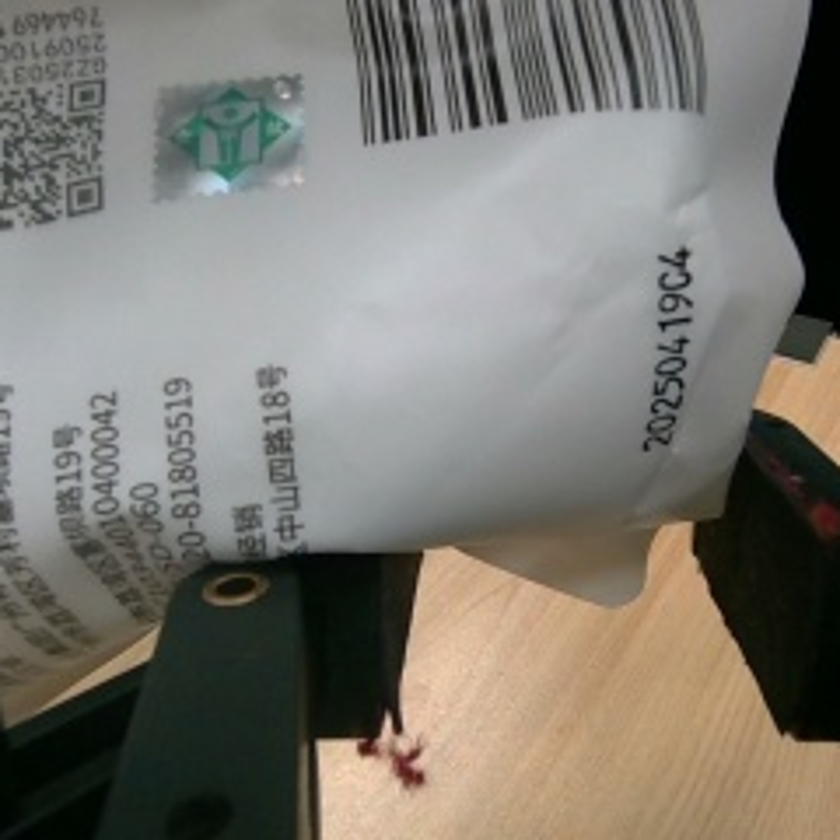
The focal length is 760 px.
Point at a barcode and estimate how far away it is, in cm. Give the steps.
Position in the image: (467, 61)
Edge pixels: (358, 71), (705, 71)
Size in pixels = 705 - 358 = 347 px
Real size ~ 3.0 cm
Distance from the camera = focal length * real size / size in pixels = 760 * 3.0 / 347 = 6.6 cm
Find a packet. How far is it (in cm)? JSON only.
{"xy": [253, 281], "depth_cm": 6.4}
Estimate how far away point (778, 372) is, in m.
0.350
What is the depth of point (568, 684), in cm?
21.7
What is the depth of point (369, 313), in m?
0.063
